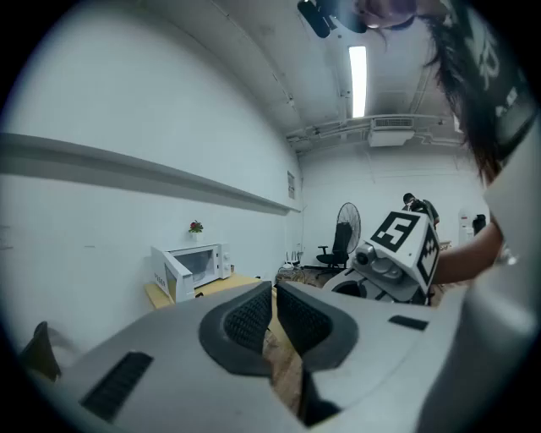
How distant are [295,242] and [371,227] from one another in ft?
5.861

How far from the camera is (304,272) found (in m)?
2.652

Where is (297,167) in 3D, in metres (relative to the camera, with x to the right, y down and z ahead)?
(0.681, -1.291, 3.256)

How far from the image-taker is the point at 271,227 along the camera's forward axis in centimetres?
213.0

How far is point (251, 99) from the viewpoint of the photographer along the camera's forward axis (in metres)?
1.581

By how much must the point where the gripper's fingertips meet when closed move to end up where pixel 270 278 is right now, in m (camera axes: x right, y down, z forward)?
(-0.034, 0.957, 1.819)

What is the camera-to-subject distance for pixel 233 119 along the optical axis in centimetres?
124.5

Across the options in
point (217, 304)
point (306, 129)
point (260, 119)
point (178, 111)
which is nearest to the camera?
point (217, 304)

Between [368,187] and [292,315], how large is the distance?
3472mm

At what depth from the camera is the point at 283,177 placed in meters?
2.360

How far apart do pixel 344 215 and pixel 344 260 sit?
974 millimetres

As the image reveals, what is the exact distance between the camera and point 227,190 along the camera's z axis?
1.314m

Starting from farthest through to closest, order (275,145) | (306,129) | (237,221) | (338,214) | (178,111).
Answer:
(338,214) → (306,129) → (275,145) → (237,221) → (178,111)

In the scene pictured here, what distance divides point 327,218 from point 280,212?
1.301 m

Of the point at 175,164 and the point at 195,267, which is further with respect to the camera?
the point at 195,267

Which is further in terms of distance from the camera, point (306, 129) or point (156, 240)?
point (306, 129)

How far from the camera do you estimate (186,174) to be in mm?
821

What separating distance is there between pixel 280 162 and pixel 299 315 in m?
2.469

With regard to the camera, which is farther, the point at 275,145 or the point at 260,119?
the point at 275,145

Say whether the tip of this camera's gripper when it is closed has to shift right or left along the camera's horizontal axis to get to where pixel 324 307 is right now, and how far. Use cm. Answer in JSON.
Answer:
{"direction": "right", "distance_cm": 2.0}

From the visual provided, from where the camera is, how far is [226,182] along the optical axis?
112.9cm

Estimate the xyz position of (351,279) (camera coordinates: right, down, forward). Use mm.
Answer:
(107, 86, 145)

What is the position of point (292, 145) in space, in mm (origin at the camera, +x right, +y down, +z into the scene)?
(554, -1859, 3060)

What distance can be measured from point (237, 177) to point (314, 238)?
245.5 centimetres

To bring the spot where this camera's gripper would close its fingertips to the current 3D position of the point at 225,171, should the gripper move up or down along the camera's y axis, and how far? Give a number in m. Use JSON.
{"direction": "up", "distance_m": 0.473}

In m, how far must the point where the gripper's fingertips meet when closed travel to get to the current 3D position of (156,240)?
0.993

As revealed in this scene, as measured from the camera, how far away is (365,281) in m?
0.131
